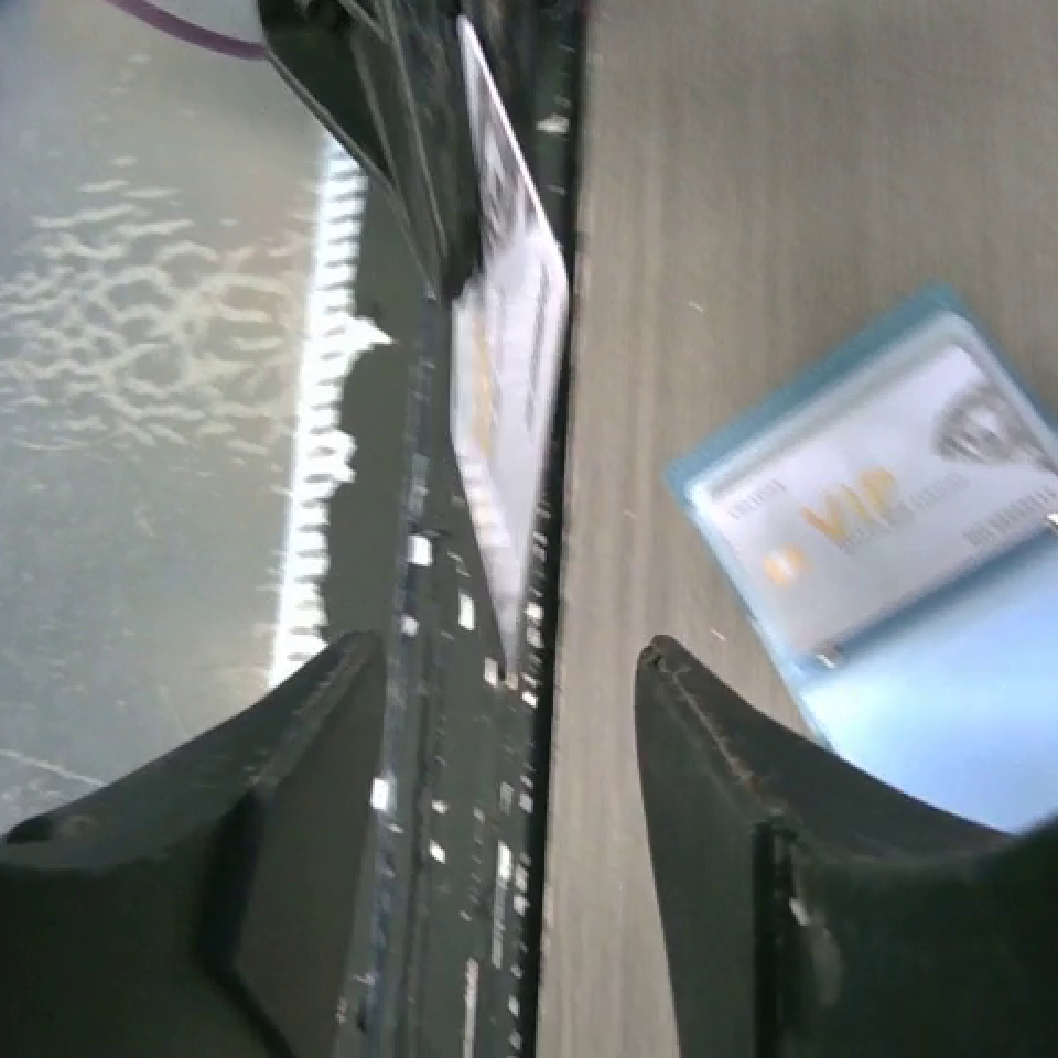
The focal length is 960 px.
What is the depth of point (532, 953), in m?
0.321
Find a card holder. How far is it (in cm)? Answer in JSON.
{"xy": [1010, 662], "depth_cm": 25.4}
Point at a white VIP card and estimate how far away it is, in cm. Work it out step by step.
Position in the image: (900, 483)
Edges: (730, 569), (1032, 418)
Span in pixels = sqrt((1032 - 730)**2 + (569 - 418)**2) = 338 px
Physical span ~ 9.2 cm
Depth = focal length * physical span / span in pixels = 960 * 9.2 / 338 = 26.1 cm
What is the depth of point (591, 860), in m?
0.316
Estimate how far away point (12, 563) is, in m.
0.514
